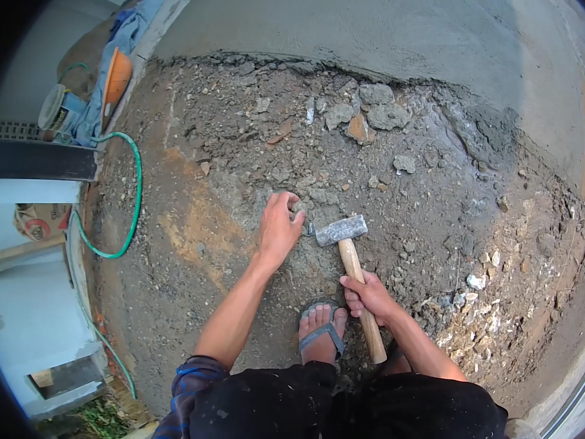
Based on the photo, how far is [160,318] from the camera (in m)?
0.684

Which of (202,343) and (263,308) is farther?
(263,308)

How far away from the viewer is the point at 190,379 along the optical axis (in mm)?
222

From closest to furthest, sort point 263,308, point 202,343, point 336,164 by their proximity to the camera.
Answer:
point 202,343
point 336,164
point 263,308

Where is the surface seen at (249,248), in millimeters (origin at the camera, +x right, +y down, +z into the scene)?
(-105, 69, 541)

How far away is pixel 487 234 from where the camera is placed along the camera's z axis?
0.368 m

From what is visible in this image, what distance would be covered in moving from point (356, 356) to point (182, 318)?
0.569 m

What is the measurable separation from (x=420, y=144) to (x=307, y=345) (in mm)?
516

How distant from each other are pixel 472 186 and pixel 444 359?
369 millimetres

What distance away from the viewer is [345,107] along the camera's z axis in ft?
1.531

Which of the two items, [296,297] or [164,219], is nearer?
[296,297]

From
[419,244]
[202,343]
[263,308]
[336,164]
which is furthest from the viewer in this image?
[263,308]

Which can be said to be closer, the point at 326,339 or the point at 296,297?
the point at 326,339

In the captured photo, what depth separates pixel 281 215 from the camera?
0.412 m

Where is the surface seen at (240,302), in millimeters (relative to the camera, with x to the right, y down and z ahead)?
(-87, 134, 344)

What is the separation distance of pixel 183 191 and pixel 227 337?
45.9 centimetres

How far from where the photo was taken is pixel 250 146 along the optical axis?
54.6 cm

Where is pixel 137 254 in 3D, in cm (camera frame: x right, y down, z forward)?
(-59.2, 12.8, 70.0)

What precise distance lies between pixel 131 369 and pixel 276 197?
1409 millimetres

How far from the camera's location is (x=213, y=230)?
1.896 feet

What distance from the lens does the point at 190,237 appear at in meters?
0.613

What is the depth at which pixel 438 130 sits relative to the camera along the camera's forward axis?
40.2 cm

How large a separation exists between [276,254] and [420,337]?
0.990 feet
